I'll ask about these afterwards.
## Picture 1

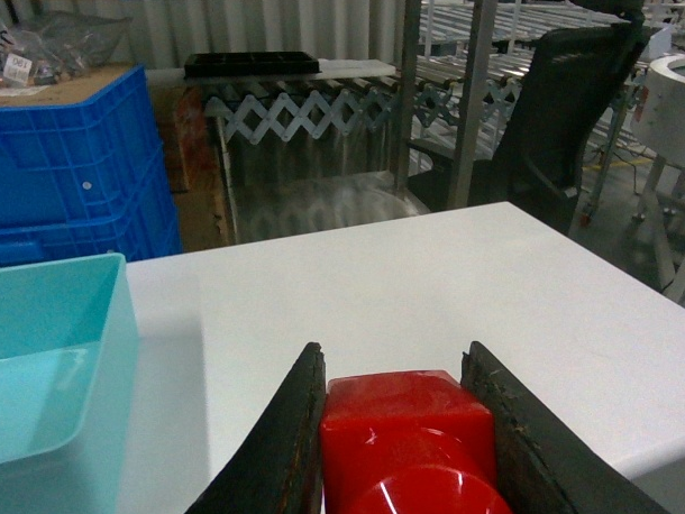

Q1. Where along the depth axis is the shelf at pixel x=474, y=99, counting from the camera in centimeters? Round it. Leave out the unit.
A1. 106

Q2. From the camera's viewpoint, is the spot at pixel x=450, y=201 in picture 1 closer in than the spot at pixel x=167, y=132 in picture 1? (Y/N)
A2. N

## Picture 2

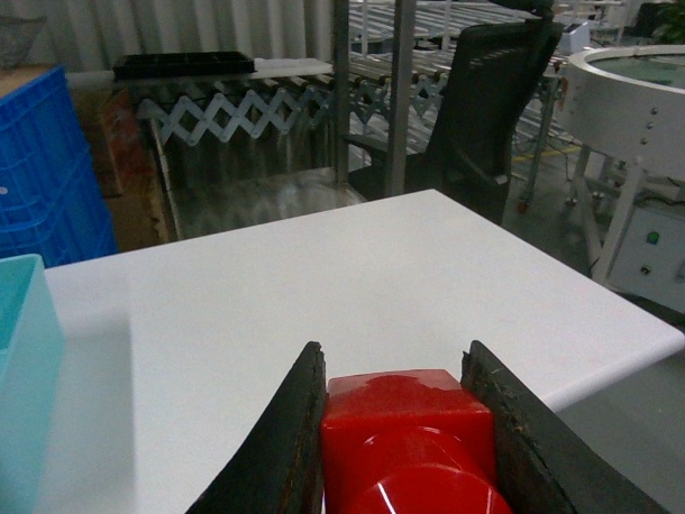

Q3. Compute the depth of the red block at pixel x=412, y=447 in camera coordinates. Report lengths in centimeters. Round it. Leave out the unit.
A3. 7

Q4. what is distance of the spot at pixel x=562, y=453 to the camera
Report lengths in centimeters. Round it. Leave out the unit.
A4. 7

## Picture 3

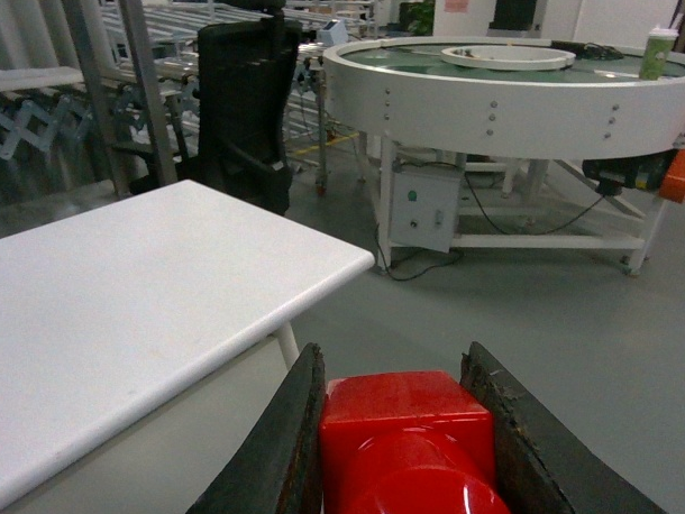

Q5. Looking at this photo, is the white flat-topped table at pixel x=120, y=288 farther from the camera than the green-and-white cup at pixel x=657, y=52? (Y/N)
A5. N

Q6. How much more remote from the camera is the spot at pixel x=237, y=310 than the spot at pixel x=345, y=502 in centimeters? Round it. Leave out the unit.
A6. 49

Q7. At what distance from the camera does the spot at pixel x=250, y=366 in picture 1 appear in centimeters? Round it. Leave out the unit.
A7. 47

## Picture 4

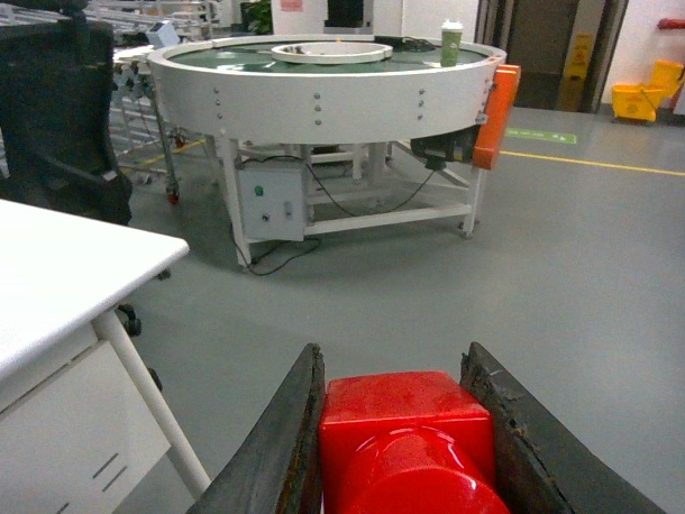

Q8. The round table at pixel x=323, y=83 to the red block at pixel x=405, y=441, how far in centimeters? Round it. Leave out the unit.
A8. 162

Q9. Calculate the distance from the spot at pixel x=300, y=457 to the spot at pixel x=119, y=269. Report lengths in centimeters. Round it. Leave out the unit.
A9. 63

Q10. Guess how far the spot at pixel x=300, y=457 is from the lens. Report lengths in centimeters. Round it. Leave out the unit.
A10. 8

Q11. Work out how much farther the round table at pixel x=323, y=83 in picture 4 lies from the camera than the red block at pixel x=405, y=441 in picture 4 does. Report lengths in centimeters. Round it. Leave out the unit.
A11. 150

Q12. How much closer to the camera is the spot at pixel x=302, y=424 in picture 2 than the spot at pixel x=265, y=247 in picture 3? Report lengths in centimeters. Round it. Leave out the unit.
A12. 61

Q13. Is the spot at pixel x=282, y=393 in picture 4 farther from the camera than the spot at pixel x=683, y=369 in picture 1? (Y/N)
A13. N

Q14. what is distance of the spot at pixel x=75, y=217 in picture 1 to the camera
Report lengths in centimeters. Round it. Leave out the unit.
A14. 64

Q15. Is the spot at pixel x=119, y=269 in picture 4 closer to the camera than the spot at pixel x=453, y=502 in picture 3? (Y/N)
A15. N

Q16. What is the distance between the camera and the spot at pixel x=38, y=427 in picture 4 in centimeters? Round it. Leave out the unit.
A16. 65

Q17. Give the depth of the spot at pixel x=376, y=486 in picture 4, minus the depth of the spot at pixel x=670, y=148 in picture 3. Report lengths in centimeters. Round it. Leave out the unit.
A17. -157

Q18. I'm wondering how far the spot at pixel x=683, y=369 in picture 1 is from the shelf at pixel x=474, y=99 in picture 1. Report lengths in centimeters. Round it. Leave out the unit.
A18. 77

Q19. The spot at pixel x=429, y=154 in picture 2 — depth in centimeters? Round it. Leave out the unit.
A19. 139

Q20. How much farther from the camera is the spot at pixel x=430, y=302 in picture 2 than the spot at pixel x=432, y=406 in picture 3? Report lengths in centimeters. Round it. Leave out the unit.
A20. 50

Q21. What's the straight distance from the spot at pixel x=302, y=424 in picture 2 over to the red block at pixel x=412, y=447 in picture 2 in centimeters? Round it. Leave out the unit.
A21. 2

